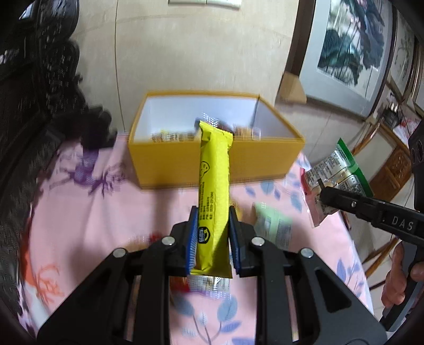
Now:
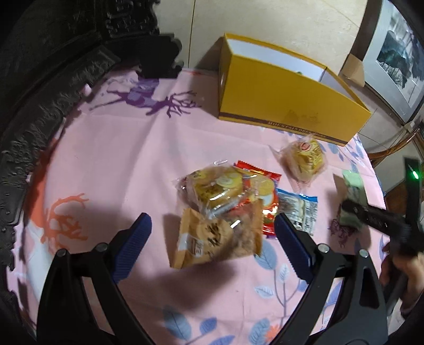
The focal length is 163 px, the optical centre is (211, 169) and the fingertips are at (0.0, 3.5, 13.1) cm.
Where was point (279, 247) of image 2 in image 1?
[195, 300]
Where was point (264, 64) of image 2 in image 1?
[163, 144]
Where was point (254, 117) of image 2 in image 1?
[172, 183]
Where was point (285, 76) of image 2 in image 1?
[189, 147]
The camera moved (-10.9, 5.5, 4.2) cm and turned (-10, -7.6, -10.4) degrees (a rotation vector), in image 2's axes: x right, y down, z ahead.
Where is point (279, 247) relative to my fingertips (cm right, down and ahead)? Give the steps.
Match in image 1: (195, 300)
Lens distortion: too large to triangulate
Depth by eye ≈ 16.7 cm
Right of the camera ≈ 8.2 cm
Down from the camera ≈ 9.4 cm
From the fingertips = (right, down, depth) - fingertips = (8.2, 9.4, 16.7) - (0.0, 3.5, 13.1) = (8.2, 5.9, 3.6) cm
If I closed now, would that point be between the fingertips? no
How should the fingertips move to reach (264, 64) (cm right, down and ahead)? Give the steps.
Match in image 1: (163, 144)
Lens distortion: too large to triangulate
Depth by eye ≈ 17.9 cm
Right of the camera ≈ 7.2 cm
Down from the camera ≈ -14.2 cm
From the fingertips = (right, down, depth) - fingertips = (7.2, -14.2, 17.9) - (0.0, 3.5, 13.1) = (7.2, -17.7, 4.8) cm
If I closed now, would that point be between the fingertips? no
